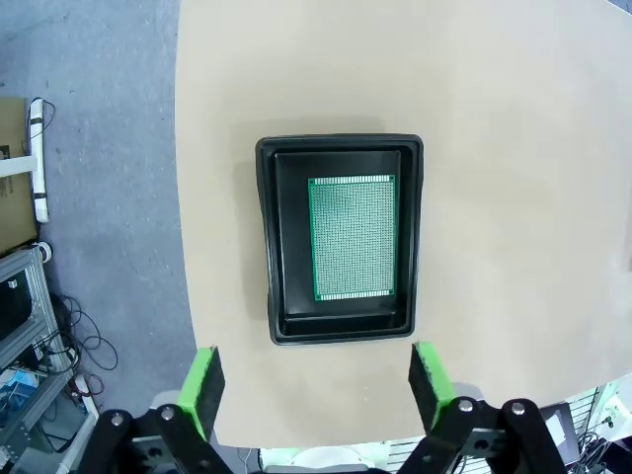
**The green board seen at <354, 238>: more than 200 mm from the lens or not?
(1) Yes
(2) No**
(1)

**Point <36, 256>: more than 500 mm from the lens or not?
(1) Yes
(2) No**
(1)

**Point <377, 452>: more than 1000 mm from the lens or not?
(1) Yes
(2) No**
(2)

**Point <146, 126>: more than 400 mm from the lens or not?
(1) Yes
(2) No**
(1)

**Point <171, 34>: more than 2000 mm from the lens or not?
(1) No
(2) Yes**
(1)

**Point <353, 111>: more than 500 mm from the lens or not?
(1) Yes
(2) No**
(2)

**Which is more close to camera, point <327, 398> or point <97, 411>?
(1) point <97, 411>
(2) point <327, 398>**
(2)

